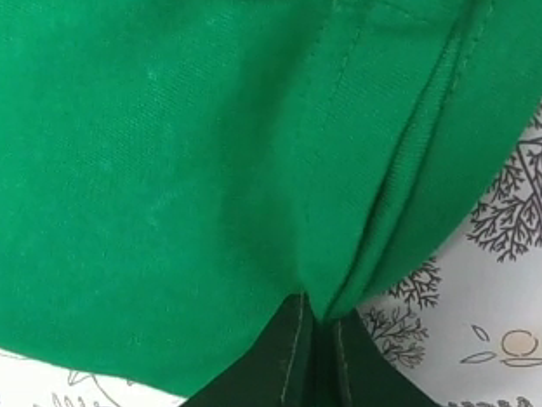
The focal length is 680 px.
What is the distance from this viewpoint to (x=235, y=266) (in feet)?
0.484

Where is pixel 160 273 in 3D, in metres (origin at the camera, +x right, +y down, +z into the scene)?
(-0.024, 0.016, 0.153)

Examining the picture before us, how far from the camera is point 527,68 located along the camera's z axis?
114 millimetres

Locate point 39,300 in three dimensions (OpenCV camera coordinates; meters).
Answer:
(-0.055, 0.023, 0.165)

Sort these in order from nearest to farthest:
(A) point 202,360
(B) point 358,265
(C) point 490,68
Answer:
(C) point 490,68
(B) point 358,265
(A) point 202,360

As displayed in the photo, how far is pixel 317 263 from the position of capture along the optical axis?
0.138 m

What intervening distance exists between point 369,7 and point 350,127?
0.022 m

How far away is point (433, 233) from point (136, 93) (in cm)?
6.3

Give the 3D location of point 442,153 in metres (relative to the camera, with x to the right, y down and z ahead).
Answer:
(0.032, -0.009, 0.124)

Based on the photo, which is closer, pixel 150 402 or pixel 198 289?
pixel 198 289

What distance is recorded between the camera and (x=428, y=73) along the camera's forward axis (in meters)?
0.118

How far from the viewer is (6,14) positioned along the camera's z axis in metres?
0.134

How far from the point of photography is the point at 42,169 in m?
0.148

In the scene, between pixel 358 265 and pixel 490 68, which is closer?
pixel 490 68

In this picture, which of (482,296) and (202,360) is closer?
(482,296)

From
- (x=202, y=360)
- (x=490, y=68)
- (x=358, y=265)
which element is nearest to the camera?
(x=490, y=68)

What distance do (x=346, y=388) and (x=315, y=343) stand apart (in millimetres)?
41

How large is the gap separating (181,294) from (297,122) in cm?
5.0

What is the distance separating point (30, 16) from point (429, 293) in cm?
9.6

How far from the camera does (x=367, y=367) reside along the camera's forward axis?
0.101 m

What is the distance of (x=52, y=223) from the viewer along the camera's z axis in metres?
0.153

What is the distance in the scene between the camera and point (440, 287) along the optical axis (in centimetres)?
14.1
